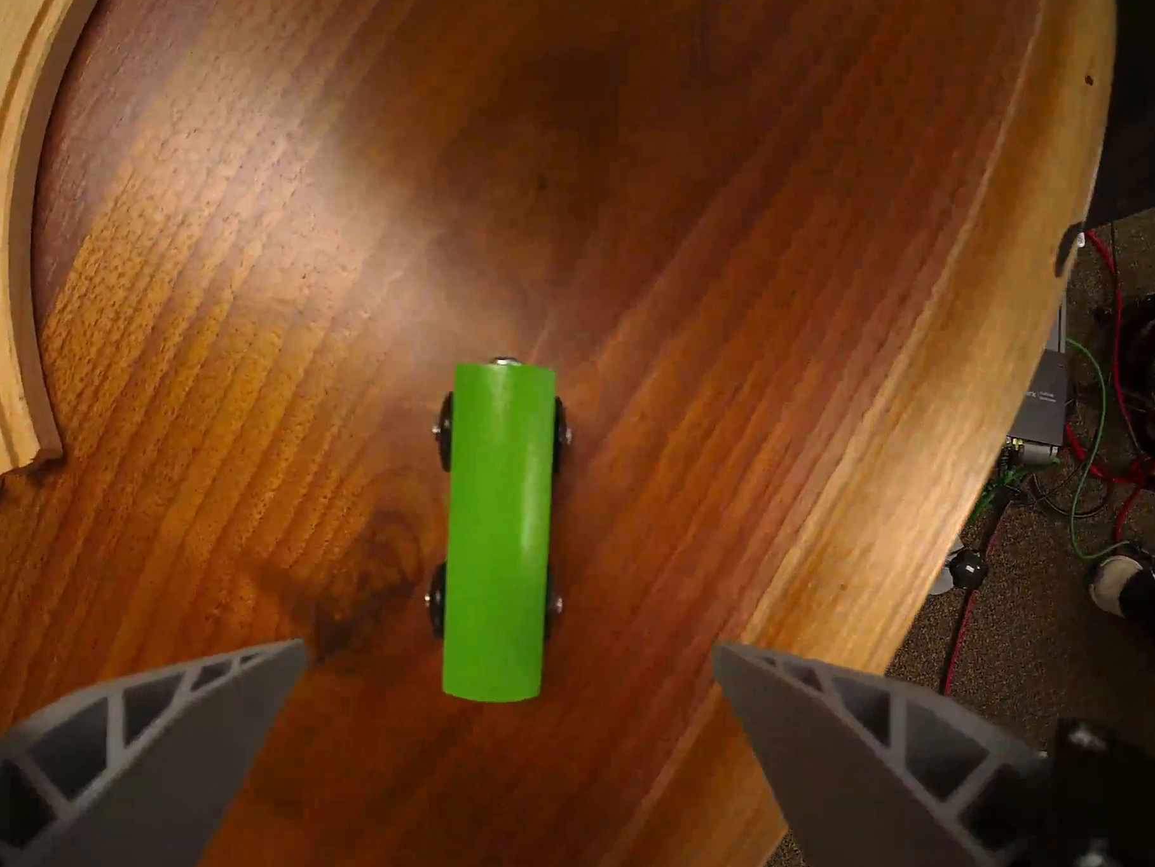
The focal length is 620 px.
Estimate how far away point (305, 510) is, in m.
0.163
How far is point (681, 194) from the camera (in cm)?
15.9
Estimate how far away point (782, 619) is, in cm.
16.7
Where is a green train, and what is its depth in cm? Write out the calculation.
Position in the image: (499, 427)
Endpoints: (488, 702), (506, 357)
Span in the image = √((506 - 488)² + (702 - 357)²) = 345 px
Real span ≈ 7.1 cm
Depth = focal length × real span / span in the image = 620 × 7.1 / 345 = 12.8 cm
